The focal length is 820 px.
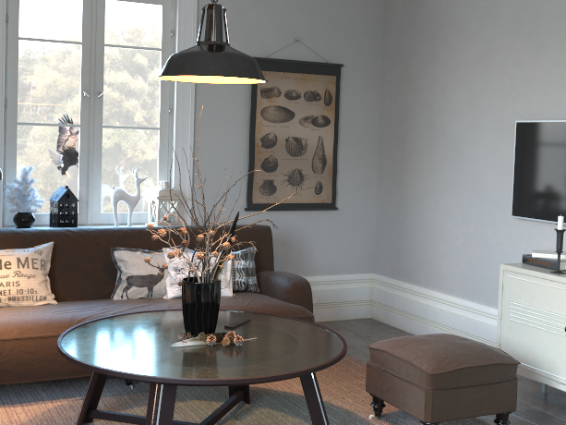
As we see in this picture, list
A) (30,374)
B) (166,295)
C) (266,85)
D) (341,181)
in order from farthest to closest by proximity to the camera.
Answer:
1. (341,181)
2. (266,85)
3. (166,295)
4. (30,374)

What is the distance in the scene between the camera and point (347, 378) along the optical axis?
488 centimetres

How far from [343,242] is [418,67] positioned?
4.86 ft

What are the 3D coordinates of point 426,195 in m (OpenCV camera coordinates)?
(1.05, -0.13, 6.04)

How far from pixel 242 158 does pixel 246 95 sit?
0.47m

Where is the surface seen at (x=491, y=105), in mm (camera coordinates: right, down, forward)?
(1373, -703, 5389)

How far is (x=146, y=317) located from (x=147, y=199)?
1775mm

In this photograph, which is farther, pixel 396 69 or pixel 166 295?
pixel 396 69

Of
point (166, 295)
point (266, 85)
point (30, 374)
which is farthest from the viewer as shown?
point (266, 85)

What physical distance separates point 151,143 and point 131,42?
2.35 feet

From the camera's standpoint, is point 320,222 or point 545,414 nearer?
point 545,414

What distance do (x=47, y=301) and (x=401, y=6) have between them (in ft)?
11.4

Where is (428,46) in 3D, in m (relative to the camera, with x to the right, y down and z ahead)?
(1.07, -1.22, 5.98)

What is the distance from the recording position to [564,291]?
4174 mm

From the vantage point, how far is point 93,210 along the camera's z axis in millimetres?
5624

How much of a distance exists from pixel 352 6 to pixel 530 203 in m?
2.26

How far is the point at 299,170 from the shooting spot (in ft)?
20.5

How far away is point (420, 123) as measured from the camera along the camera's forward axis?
6082 mm

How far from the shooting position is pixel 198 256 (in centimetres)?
363

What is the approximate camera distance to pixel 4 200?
537cm

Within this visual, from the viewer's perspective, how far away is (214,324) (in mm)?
3728

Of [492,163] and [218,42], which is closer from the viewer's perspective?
[218,42]

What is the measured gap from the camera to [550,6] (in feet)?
16.1
